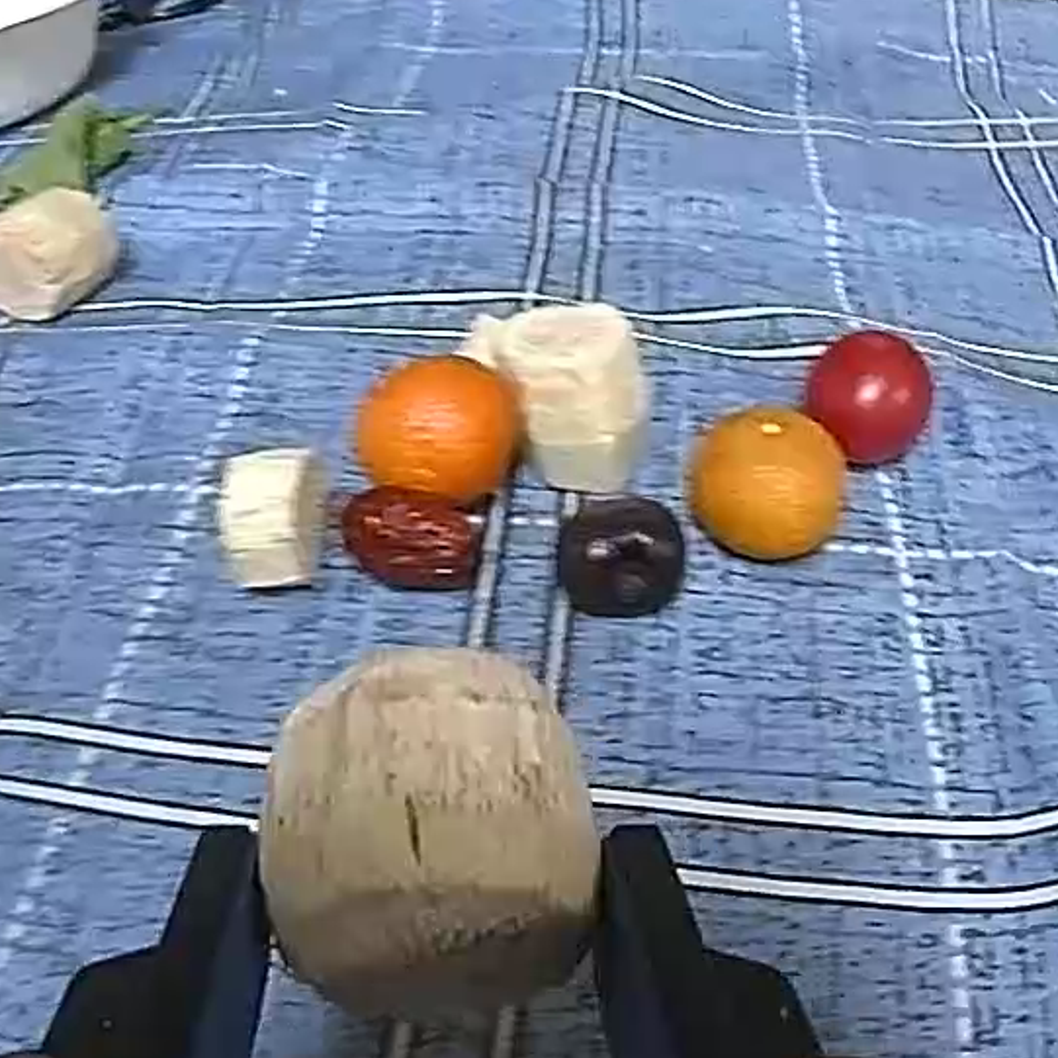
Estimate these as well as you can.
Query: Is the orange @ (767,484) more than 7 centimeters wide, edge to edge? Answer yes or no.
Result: No.
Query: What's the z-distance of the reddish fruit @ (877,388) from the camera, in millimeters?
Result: Approx. 233 millimeters.
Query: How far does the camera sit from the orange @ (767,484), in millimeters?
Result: Approx. 215 millimeters.
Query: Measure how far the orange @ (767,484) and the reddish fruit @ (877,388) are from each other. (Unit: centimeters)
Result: Approx. 4.1 centimeters.
